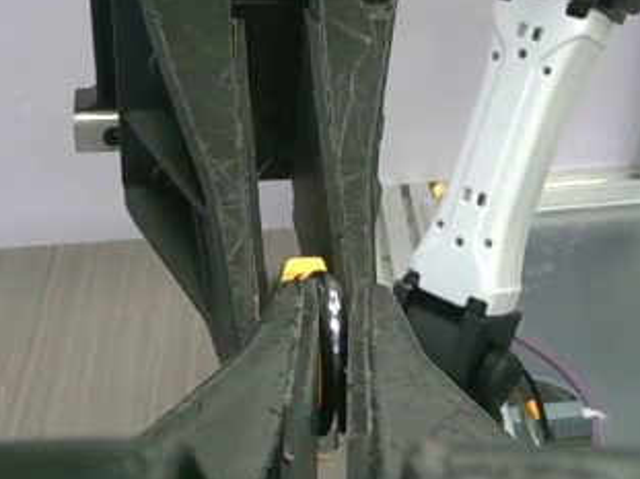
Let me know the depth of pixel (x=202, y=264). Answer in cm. 19.2 centimetres
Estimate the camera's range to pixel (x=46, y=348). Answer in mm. 761 millimetres
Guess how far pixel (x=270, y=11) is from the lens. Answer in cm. 19.6 centimetres
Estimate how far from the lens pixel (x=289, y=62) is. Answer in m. 0.203 metres
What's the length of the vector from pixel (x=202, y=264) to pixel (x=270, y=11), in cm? 5.8 centimetres
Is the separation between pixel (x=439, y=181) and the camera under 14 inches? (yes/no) no
